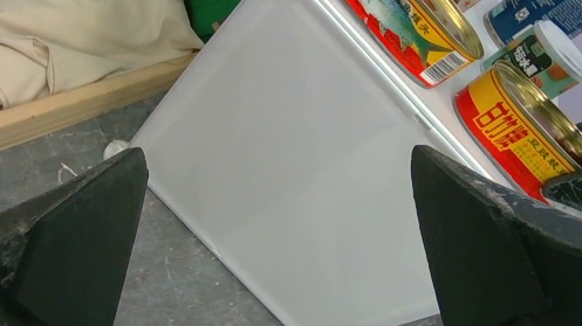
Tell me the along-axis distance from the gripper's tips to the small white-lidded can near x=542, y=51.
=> 8.2 inches
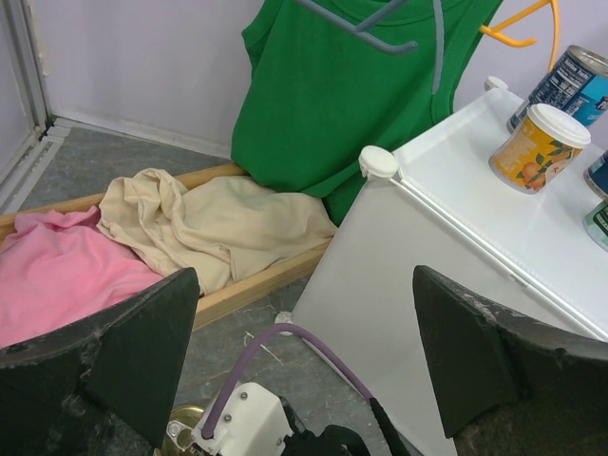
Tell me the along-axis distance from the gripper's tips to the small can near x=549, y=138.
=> 8.5 inches
